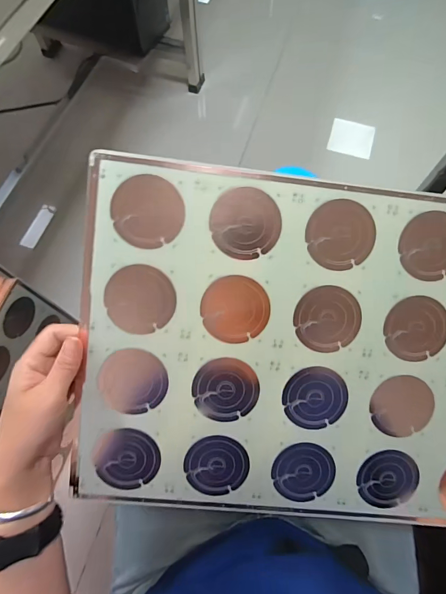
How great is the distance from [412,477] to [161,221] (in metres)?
0.358

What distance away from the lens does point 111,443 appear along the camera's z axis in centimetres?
36.9

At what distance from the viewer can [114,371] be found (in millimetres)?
354

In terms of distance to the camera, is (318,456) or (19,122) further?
(19,122)

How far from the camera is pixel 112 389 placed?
0.357m

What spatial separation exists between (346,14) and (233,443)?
2.214 metres

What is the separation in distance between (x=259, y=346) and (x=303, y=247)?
0.102 m

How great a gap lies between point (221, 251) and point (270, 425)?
178 millimetres

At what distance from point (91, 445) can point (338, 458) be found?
0.243 m

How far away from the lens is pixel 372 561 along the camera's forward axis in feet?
1.498

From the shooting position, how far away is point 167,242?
0.333 meters

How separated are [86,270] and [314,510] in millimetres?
329

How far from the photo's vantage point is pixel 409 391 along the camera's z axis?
360 millimetres

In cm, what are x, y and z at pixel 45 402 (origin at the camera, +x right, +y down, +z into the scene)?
(-14.8, 8.8, 32.5)

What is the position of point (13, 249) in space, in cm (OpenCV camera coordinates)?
(-56.4, -13.2, 102.5)

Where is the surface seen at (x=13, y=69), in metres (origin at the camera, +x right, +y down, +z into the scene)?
(-0.672, -0.737, 1.192)

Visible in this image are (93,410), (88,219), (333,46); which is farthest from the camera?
(333,46)

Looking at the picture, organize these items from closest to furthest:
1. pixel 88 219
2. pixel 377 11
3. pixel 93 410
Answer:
pixel 88 219 < pixel 93 410 < pixel 377 11

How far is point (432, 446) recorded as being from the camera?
14.51 inches

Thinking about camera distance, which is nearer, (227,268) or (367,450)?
(227,268)

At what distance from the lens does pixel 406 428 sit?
0.366 m

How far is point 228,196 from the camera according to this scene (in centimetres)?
32.6

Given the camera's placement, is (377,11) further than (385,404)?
Yes
